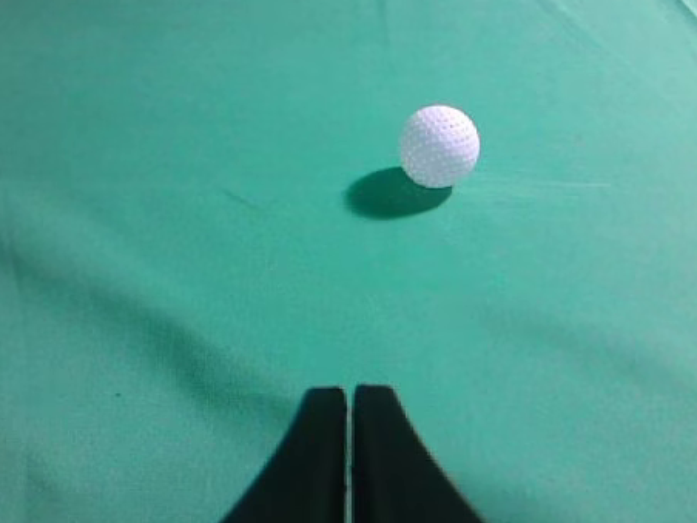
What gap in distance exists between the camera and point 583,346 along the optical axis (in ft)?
0.95

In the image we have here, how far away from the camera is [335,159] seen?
36.3 cm

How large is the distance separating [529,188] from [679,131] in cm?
9.7

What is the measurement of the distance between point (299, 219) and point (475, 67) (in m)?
0.16

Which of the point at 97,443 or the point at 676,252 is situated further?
the point at 676,252

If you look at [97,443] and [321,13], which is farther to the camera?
[321,13]

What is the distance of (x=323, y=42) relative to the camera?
440 mm

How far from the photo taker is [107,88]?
396 millimetres

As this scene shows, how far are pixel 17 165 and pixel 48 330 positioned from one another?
0.10 meters

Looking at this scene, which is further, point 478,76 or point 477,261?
point 478,76

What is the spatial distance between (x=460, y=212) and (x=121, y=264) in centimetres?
14.8

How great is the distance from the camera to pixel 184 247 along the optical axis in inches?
12.46

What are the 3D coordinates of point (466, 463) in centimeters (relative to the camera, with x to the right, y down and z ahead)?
(3.9, 6.7, 25.5)

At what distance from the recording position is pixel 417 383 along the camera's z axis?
10.84 inches

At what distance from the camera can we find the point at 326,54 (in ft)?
1.41

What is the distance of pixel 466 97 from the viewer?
40.7 centimetres

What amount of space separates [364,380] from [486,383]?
1.74 inches

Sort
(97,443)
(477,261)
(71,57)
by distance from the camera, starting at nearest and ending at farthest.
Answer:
(97,443) → (477,261) → (71,57)

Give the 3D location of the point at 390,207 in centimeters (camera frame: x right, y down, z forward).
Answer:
(1.9, -2.4, 34.0)

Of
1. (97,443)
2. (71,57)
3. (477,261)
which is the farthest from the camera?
(71,57)

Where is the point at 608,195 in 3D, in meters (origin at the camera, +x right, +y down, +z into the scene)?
(0.120, -0.031, 0.352)

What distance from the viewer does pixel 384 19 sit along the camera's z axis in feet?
1.52

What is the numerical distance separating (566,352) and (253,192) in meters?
0.15
